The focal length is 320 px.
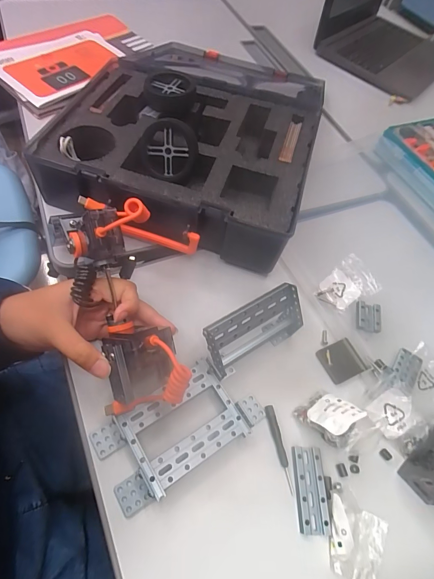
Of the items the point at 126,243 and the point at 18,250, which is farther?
the point at 18,250

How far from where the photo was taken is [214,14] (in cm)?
81.4

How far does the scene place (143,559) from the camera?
0.243 m

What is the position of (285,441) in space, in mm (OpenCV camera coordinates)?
(60, 138, 300)

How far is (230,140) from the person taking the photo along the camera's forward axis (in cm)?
39.2

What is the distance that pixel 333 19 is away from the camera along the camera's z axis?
0.704 meters

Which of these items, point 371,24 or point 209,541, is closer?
point 209,541

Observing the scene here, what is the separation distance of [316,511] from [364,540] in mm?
41

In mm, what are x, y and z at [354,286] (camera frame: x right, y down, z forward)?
(155, -4, 388)

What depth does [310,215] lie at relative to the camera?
1.497 feet

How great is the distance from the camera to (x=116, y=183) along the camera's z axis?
1.072ft

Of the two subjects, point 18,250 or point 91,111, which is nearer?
point 91,111

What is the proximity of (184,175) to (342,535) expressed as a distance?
14.51 inches

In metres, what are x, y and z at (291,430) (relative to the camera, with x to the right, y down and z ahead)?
(0.068, 0.130, 0.307)

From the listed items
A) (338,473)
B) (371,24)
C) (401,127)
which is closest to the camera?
(338,473)

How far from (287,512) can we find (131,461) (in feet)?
0.449

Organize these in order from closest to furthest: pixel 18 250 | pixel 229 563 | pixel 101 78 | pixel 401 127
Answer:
pixel 229 563
pixel 101 78
pixel 401 127
pixel 18 250

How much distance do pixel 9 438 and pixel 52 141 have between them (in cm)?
35.6

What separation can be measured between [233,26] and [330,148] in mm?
589

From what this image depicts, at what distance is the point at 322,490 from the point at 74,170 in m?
0.384

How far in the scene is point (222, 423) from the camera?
0.933 feet

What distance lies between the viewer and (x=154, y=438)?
281 mm

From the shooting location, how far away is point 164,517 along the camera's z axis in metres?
0.256
